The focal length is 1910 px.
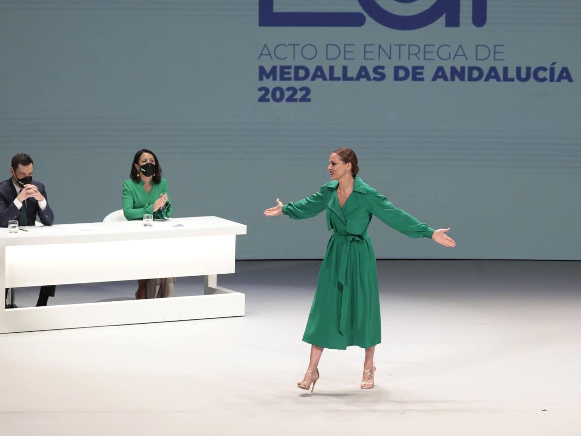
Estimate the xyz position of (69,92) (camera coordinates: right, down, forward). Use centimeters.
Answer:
(-228, -130, 1979)

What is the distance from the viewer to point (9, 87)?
1971 centimetres

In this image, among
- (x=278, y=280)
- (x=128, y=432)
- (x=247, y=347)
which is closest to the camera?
(x=128, y=432)

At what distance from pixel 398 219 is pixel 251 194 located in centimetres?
916

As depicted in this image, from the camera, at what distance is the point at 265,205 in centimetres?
2055

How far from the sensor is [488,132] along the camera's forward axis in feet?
67.0

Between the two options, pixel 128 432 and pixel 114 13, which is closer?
pixel 128 432

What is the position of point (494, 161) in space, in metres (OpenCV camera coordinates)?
(2.18, -0.61, 20.50)

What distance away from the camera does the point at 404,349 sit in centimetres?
1342

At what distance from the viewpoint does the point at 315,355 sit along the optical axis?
37.2ft

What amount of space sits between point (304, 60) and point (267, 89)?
0.51 m

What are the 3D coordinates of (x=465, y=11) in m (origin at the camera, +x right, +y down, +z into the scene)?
(1.84, -2.17, 20.13)

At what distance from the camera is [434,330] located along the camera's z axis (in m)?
14.6

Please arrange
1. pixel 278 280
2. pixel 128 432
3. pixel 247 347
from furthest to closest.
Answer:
pixel 278 280, pixel 247 347, pixel 128 432

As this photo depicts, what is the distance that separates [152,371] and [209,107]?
8.28 meters

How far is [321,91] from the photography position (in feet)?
66.1

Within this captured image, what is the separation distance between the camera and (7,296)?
14.7 metres

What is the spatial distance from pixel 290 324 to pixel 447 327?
3.98 ft

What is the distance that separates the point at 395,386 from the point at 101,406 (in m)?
1.93

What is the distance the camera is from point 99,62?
64.8ft

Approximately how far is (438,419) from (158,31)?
33.2ft

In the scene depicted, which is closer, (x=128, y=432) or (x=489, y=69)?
(x=128, y=432)

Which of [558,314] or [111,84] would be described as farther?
[111,84]
